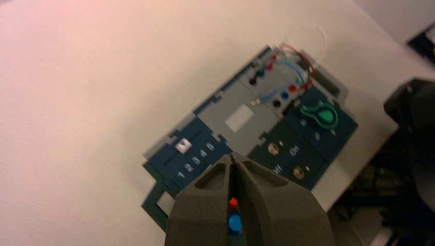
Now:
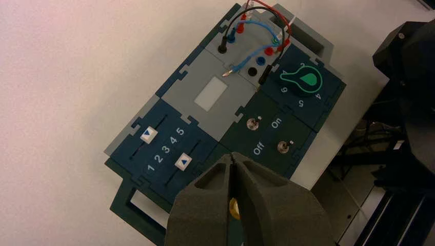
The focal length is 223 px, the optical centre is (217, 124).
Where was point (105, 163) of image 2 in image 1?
[144, 165]
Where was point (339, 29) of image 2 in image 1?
[354, 77]
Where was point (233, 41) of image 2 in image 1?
[262, 76]
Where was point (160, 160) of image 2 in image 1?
[190, 169]
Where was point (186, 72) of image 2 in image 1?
[220, 97]
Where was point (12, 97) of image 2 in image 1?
[66, 100]
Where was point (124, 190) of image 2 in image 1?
[156, 192]
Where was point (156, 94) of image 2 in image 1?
[193, 112]
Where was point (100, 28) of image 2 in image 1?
[147, 52]
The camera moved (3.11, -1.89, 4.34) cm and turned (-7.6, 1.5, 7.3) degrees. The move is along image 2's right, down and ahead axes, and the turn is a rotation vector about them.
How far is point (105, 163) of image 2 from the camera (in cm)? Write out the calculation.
Same point in image 1: (144, 165)
Lens distortion: small
Corrected for the turn = (144, 165) rotated by (7.6, -1.5, -7.3) degrees = (143, 144)
Disparity in x = 143 - 105 = 38 px
Pixels from centre = 143 - 217 = -74 px
Depth = (focal length * move right - pixels from centre * move ahead) / disparity = (223 * 3.11 - (-74) * 4.34) / 38 = (693.53 - (-321.16)) / 38 = 1014.69 / 38 = 26.7 cm
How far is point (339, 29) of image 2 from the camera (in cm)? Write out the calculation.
Same point in image 1: (354, 77)
Lens distortion: small
Corrected for the turn = (354, 77) rotated by (7.6, -1.5, -7.3) degrees = (343, 29)
Disparity in x = 343 - 339 = 4 px, too small to triangulate
Estimated depth ≈ 47.8 cm
